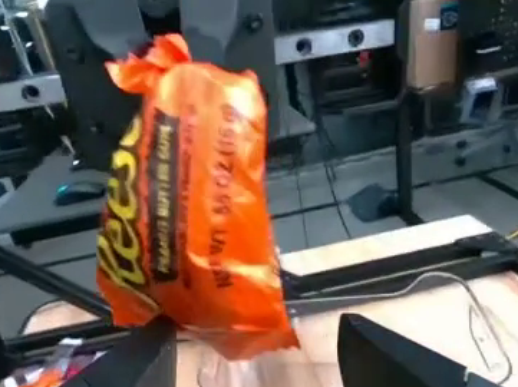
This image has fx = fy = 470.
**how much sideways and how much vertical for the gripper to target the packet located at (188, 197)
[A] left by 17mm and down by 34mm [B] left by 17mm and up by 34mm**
[B] left by 17mm and up by 34mm

